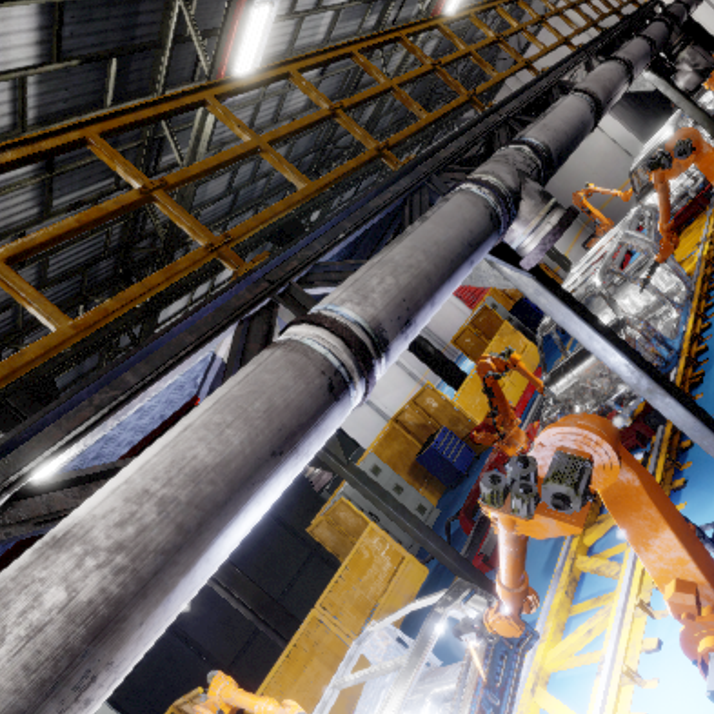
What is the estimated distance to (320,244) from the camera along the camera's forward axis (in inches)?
150

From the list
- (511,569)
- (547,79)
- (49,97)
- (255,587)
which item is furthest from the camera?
(255,587)

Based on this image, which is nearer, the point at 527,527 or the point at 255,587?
the point at 527,527

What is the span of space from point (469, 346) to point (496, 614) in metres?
14.9

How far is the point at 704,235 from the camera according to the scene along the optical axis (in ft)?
35.3

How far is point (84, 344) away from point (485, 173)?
10.3 metres

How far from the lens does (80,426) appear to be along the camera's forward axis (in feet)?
8.38

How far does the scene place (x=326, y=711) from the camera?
471 cm

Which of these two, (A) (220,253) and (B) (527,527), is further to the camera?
(A) (220,253)

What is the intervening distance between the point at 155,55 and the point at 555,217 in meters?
7.82

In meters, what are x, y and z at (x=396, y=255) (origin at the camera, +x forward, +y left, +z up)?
(3.22, -0.23, 0.56)

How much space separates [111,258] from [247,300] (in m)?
10.7

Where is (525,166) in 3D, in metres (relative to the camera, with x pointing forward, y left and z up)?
(4.46, -1.33, 1.49)

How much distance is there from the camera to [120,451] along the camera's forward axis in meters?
3.95

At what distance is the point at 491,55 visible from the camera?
2750 cm

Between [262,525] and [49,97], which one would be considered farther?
[262,525]

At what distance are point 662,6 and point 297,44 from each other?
911cm

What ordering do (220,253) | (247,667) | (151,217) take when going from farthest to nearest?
(247,667)
(151,217)
(220,253)

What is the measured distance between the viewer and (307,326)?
270 centimetres

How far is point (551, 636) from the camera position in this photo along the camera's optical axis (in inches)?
227

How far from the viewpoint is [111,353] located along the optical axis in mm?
15739

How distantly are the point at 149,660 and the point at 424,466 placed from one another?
8100 millimetres

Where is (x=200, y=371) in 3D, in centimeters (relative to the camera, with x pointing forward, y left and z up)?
(415, 107, -10)
